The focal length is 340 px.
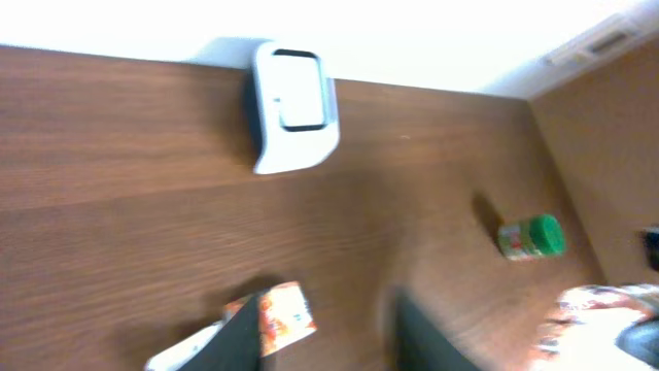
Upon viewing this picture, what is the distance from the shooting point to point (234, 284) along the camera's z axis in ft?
1.083

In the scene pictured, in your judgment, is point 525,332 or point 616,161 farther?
point 616,161

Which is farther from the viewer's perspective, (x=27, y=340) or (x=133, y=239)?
(x=133, y=239)

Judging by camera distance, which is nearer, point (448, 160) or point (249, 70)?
point (249, 70)

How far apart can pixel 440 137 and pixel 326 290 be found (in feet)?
1.214

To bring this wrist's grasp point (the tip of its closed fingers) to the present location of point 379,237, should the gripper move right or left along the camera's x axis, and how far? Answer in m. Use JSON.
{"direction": "right", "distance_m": 0.067}

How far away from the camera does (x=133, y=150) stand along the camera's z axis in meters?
0.319

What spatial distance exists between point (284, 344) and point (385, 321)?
153mm

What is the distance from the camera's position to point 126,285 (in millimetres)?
281

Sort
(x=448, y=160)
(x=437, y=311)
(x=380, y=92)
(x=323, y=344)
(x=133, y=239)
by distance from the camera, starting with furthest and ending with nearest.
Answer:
(x=448, y=160) > (x=380, y=92) > (x=437, y=311) > (x=323, y=344) > (x=133, y=239)

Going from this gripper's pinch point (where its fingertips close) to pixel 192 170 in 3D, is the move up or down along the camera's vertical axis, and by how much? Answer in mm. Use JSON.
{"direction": "up", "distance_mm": 50}

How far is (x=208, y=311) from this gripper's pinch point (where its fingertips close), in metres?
0.256

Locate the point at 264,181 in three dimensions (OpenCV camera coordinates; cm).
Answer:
(-7.6, -0.5, 38.5)

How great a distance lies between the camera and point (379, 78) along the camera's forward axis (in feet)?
1.830

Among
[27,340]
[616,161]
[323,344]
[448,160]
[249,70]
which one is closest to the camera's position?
[27,340]

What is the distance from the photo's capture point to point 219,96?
39.1cm

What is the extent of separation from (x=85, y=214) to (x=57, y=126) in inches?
3.32

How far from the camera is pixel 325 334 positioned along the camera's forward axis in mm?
366

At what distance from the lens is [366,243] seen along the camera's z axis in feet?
1.433

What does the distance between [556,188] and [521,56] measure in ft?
1.249

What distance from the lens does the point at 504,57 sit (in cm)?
60.6

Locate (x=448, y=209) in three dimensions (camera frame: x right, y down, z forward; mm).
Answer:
(196, 39, 556)

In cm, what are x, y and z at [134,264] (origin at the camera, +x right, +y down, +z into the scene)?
(-17.1, 6.8, 29.0)

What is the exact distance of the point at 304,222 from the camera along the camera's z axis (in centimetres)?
39.8

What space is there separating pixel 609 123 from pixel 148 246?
3.071ft

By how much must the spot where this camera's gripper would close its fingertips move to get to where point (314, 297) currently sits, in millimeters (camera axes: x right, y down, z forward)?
(-17, 90, 277)

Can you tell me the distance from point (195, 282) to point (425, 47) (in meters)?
0.444
